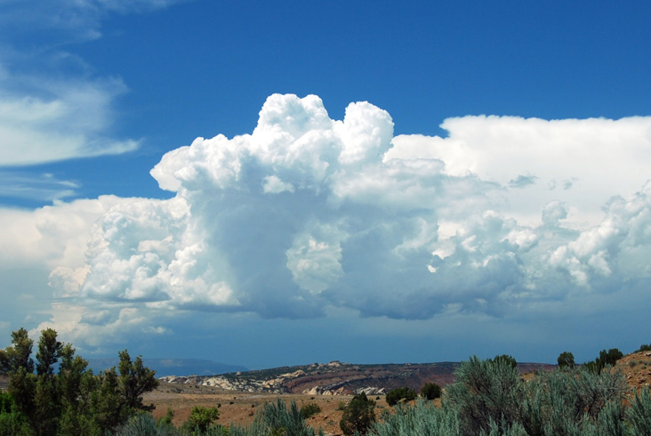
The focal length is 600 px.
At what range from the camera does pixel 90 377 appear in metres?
24.1

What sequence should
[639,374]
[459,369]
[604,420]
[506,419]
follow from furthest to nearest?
1. [639,374]
2. [459,369]
3. [506,419]
4. [604,420]

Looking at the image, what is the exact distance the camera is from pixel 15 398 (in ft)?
57.5

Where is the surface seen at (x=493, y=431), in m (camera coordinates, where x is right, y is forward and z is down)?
(1.97, 7.09, 2.53)

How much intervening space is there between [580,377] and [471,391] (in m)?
2.53

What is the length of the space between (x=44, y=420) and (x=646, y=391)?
644 inches

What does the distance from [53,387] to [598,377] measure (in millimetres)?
15200

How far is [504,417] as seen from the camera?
9479 mm

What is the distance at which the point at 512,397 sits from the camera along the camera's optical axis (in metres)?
10.6

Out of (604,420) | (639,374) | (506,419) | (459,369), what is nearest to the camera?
(604,420)

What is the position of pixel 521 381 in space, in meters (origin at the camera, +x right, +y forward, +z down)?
(3.75, 11.52, 3.14)

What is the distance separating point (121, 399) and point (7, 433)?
18.9ft

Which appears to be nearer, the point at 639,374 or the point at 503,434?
the point at 503,434

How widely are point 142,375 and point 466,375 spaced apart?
21028 mm

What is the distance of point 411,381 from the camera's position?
2988 inches

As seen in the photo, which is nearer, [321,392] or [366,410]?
[366,410]

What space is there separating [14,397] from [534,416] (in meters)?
15.6

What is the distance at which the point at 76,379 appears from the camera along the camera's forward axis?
19.6 m

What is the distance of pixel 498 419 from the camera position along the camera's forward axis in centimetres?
1078

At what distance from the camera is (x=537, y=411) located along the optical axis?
732cm

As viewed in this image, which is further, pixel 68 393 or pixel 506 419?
pixel 68 393

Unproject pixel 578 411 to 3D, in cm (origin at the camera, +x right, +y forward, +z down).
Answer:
(496, 1180, 381)

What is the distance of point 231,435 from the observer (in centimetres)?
1284
